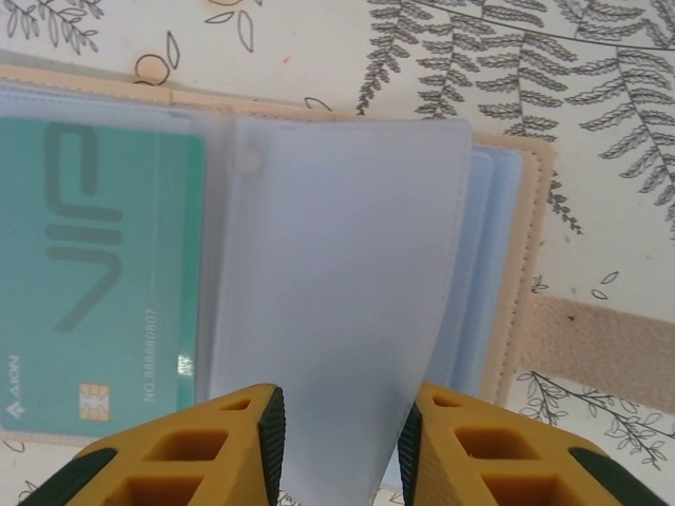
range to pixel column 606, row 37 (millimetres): 109
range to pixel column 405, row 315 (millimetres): 90
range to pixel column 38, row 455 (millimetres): 125
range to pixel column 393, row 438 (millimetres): 93
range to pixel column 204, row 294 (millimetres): 112
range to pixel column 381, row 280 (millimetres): 90
